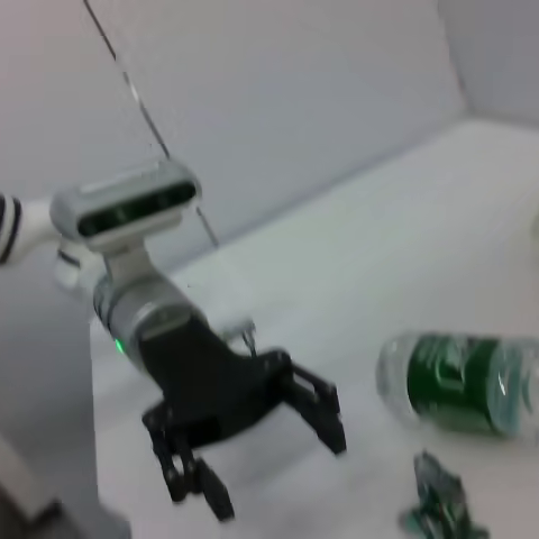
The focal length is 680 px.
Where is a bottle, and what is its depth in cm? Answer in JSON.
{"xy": [532, 390], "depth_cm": 38.6}
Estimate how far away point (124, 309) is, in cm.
46.5
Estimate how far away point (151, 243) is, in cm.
91.1
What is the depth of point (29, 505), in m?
1.787
